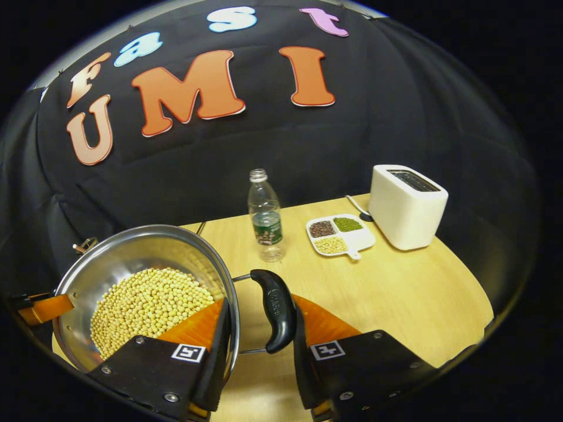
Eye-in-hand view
Operator: Point (287, 96) — depth? No need to be exact.
Robot: 502 mm
Operator: Check: point (272, 262) nearer than 800 mm to camera?
Robot: Yep
Operator: which one closer to camera, point (301, 175) or point (379, 289)?
Robot: Point (379, 289)
Operator: What is the Euclidean distance between point (299, 176) and point (301, 175)? No need to be exact.
Robot: 10 mm
Operator: How far is point (299, 176) from where the picture was taken? No need to be exact.
Robot: 661 mm
Operator: What depth would a depth sensor at the camera report for point (346, 247)? No need to be exact.
Robot: 395 mm
Operator: How far does point (346, 247) sit from point (272, 262)? No need to be exact.
Robot: 170 mm
Operator: Based on this photo, what's the distance between point (289, 261) and point (379, 289)? No need to be exact.
Robot: 210 mm
